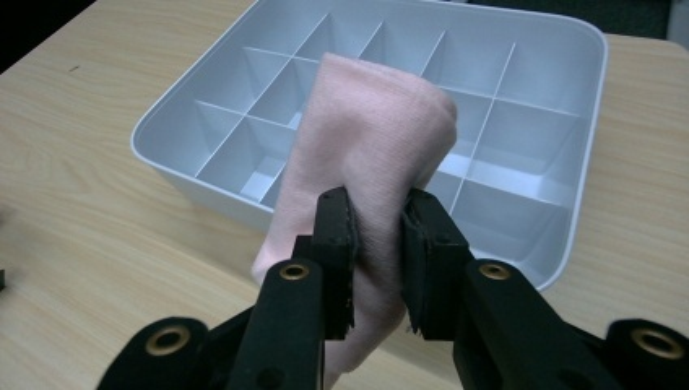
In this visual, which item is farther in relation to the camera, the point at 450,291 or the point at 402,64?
the point at 402,64

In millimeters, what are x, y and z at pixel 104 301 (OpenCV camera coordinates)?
(-197, 87, 289)

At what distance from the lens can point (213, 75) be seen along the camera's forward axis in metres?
0.324

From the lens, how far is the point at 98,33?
0.510 metres

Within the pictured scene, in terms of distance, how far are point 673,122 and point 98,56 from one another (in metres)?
0.662

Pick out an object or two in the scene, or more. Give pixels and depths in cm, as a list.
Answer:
- folded pink cloth (366, 155): 8.6 cm
- white divided tray (587, 155): 20.6 cm

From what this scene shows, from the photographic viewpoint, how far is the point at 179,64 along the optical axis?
0.443 m

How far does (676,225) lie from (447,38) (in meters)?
0.239

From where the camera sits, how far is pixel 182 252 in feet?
0.992

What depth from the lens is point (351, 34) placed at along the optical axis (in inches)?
14.67

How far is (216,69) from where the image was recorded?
0.324 metres

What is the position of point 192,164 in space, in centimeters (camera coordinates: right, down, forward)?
(-13.9, -2.9, 32.6)

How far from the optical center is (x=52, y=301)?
0.972 ft

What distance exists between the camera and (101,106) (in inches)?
16.57

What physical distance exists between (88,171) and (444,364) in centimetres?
38.6

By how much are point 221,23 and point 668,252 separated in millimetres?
536

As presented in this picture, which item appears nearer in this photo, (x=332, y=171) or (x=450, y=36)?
(x=332, y=171)

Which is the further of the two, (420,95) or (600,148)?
(600,148)
